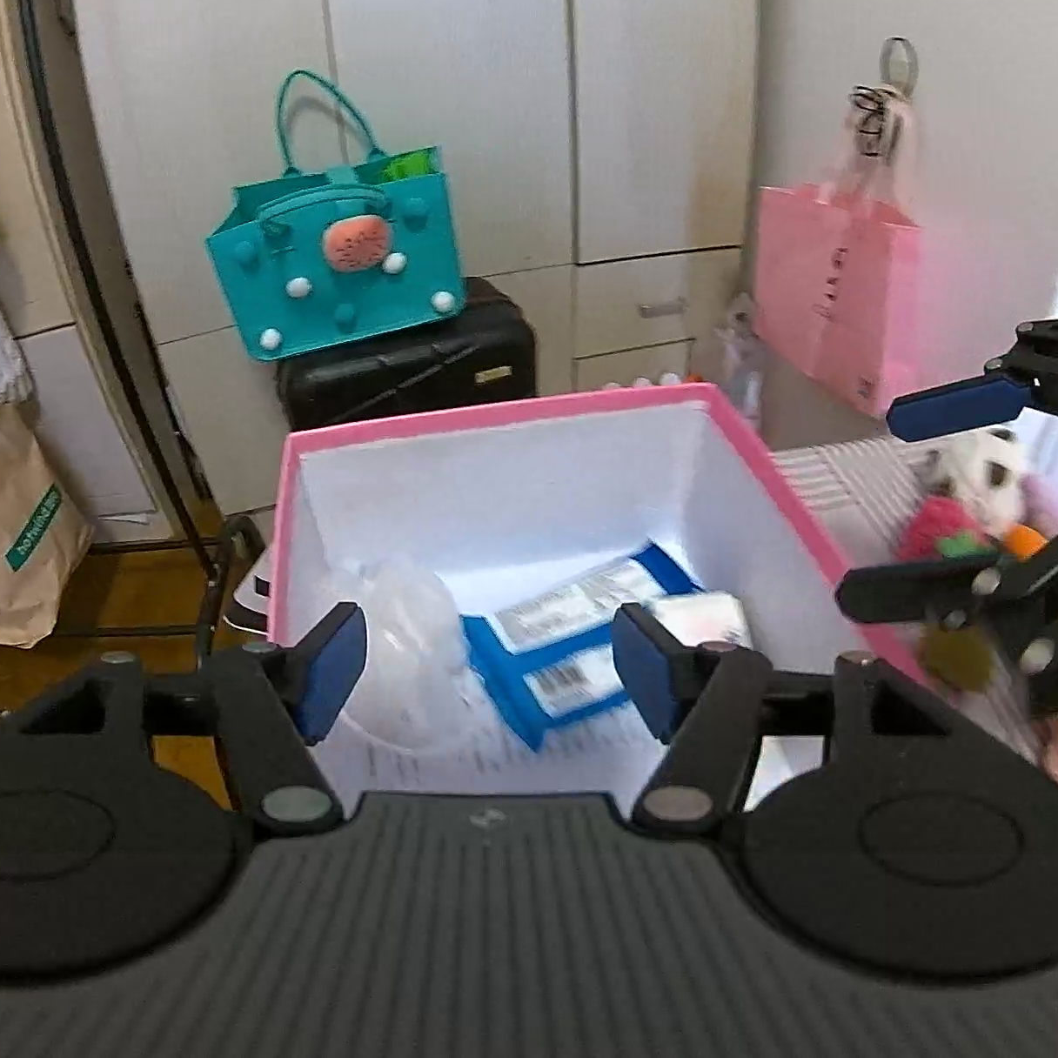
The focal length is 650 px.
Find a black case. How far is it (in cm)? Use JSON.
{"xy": [410, 363], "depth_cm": 82.1}
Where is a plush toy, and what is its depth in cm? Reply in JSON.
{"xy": [975, 493], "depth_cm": 32.5}
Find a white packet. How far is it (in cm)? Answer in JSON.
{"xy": [706, 615], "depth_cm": 28.2}
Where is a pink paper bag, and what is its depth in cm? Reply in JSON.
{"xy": [836, 293], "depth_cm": 77.3}
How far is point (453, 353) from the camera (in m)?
0.835
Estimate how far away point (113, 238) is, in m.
0.850
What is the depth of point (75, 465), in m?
1.123
